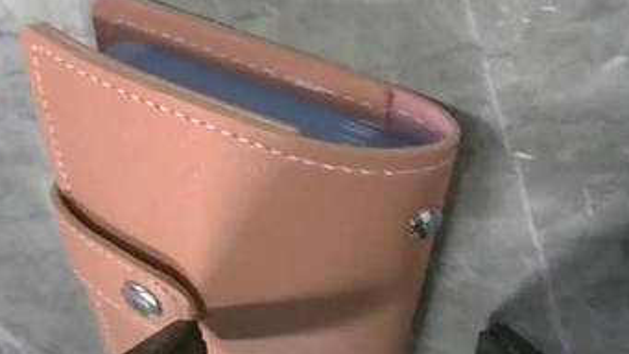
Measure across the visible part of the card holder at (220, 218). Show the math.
Actual size ≈ 7.7 cm
Opposite edges: (56, 178), (415, 302)
Apparent size = √((415 - 56)² + (302 - 178)²) = 380 px
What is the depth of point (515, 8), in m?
0.103
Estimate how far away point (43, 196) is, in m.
0.187
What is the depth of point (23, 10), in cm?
14.4
